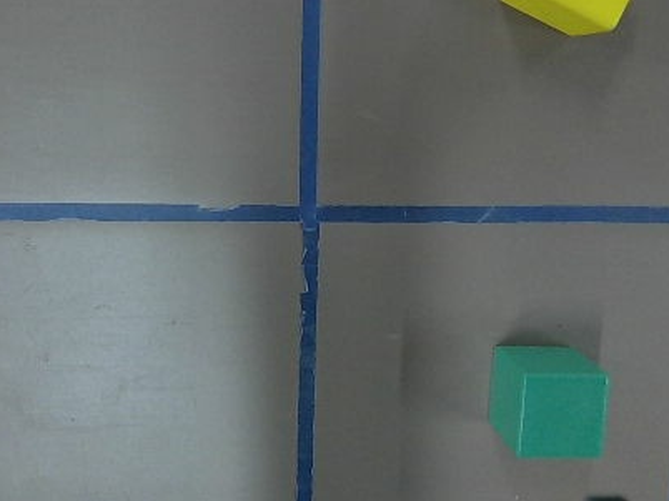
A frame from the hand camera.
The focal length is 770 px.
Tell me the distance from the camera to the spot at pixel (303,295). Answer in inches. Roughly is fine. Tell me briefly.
I'd estimate 18 inches.
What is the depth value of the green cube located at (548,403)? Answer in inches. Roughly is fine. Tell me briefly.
It's 17 inches away.
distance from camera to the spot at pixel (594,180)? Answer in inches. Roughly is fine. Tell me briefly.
I'd estimate 18 inches.
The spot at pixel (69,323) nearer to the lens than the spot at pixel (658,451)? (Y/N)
Y.
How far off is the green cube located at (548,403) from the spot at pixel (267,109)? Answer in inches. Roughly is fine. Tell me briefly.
Around 9 inches, point to point.
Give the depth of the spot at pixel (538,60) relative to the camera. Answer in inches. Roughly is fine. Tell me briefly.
It's about 17 inches away.
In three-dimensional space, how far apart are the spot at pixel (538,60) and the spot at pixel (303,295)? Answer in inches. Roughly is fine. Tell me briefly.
About 7 inches apart.
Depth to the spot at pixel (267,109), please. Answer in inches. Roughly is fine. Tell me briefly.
It's 17 inches away.
